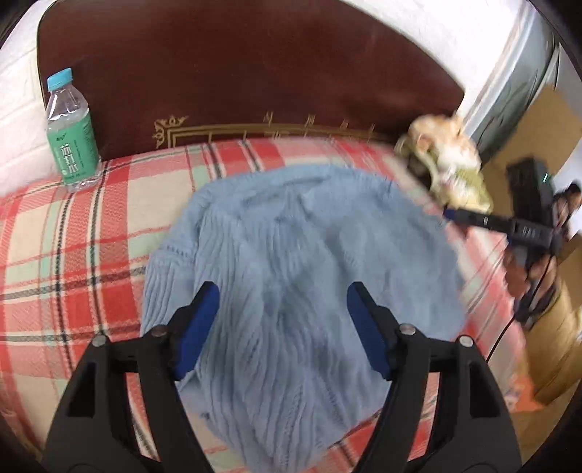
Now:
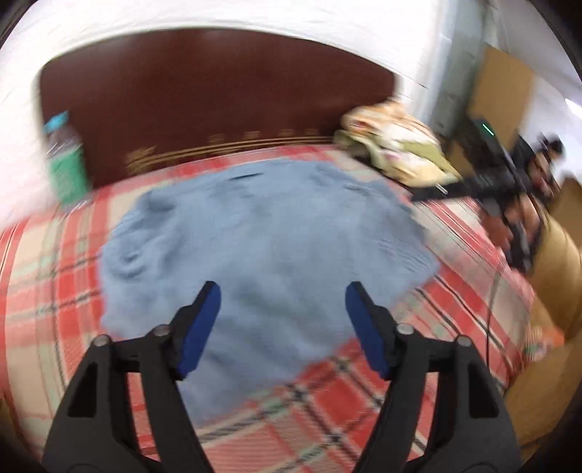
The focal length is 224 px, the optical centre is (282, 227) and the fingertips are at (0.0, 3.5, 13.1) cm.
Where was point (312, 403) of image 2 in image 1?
[346, 445]
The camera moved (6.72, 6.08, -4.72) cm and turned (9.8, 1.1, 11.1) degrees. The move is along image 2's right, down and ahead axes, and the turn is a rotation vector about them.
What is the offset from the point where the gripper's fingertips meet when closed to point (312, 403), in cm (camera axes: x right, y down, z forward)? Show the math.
Same point in image 1: (346, 445)
Lens distortion: too large to triangulate
Estimated depth ≈ 12.8 cm
Right of the camera ≈ 2.3 cm
Down from the camera ≈ 13.1 cm
Offset = (right, down, depth) − fingertips = (2.3, 13.1, 12.8) − (0.0, 3.5, 13.1) = (2.3, 9.6, -0.3) cm
Between the fingers? no
